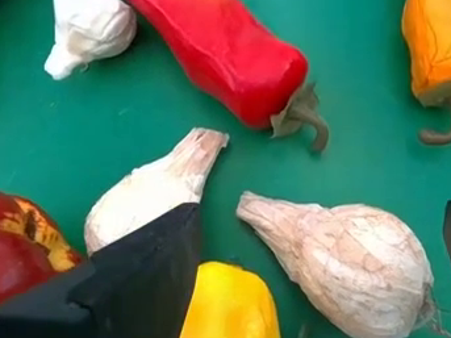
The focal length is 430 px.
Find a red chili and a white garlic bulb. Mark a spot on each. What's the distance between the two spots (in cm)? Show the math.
Red chili: pixel (242, 65), depth ≈ 16.2 cm
White garlic bulb: pixel (347, 250), depth ≈ 13.1 cm
Gap in the image plane ≈ 7.2 cm
Depth gap = 16.2 − 13.1 = 3.1 cm
Total distance = √(gap in the image plane² + depth gap²) = √(7.2² + 3.1²) = 7.8 cm
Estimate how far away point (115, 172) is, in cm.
17.7
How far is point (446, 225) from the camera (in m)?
0.108
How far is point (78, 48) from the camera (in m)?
0.179
